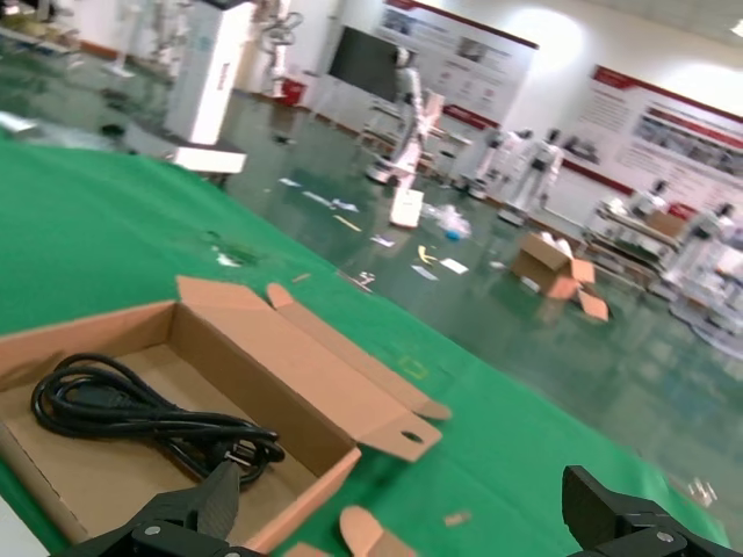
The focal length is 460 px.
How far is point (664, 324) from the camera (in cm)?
501.2
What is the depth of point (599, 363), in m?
3.248
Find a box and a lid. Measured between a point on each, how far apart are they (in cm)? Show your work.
Box: pixel (555, 273), depth ≈ 404.7 cm
Lid: pixel (356, 405), depth ≈ 46.9 cm
Difference across the image ≈ 164.8 cm
Depth difference = 404.7 - 46.9 = 357.8 cm
Distance = √(difference across the image² + depth difference²) = √(164.8² + 357.8²) = 393.9 cm
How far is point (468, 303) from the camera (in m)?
3.263
